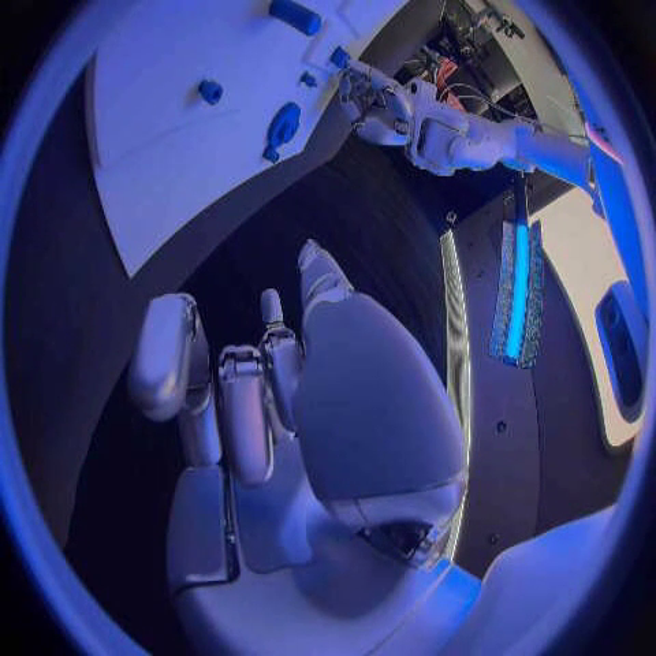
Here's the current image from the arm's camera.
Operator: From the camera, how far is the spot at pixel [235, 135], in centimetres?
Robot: approximately 15.0 cm
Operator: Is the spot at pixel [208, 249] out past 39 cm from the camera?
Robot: no
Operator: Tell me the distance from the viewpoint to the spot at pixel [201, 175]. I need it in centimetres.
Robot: approximately 14.9 cm
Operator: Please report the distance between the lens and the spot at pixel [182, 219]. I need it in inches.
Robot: approximately 6.6 in
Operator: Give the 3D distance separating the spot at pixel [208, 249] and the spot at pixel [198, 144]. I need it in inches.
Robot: approximately 7.9 in
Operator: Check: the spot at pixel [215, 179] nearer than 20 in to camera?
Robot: yes
